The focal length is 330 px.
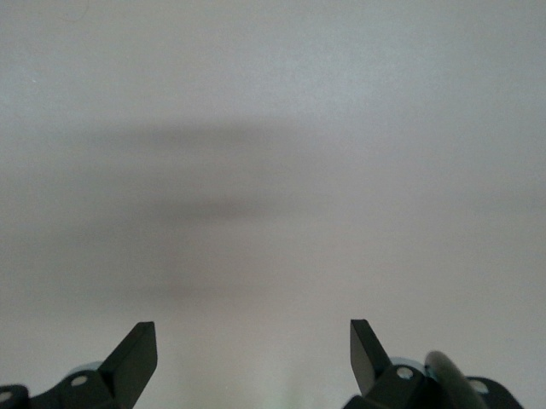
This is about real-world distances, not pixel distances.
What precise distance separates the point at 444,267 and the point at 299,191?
265 mm

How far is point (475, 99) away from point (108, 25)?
495 mm

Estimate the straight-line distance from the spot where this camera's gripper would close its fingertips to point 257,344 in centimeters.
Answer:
43.3

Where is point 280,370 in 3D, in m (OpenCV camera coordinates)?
(0.009, 0.288, 0.575)

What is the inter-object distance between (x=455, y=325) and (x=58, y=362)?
687 mm

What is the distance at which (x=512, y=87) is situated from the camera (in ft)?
1.443

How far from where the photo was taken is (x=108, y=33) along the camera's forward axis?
0.423m

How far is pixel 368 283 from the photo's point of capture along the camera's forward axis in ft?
1.725

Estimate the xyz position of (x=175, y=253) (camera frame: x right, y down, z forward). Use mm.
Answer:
(-155, 74, 511)

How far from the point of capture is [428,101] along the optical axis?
44.6 centimetres

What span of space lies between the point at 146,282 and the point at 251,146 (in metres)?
0.276

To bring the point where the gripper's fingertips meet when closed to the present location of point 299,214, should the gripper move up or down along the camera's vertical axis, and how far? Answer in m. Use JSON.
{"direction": "up", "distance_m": 0.047}

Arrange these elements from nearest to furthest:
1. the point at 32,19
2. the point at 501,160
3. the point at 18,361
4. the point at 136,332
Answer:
the point at 136,332 → the point at 32,19 → the point at 501,160 → the point at 18,361

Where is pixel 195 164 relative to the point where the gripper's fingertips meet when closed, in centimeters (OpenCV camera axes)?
(-10.2, -11.8, 30.7)

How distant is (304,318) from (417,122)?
34.7 cm

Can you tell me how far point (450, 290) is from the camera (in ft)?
1.740

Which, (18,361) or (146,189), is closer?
(146,189)

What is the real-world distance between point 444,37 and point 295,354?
52.6 cm

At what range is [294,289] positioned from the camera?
1.734 feet

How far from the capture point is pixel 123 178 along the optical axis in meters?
0.477

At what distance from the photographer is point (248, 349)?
562 millimetres

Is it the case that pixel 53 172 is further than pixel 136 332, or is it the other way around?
pixel 53 172

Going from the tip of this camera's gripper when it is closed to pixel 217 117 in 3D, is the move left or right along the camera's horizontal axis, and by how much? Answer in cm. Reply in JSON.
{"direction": "left", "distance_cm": 6.9}

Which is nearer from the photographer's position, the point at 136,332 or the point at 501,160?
the point at 136,332

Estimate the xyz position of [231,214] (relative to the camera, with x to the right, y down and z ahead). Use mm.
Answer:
(-65, 13, 492)

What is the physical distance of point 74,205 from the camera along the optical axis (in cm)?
48.9

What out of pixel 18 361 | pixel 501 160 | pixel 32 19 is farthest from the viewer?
pixel 18 361
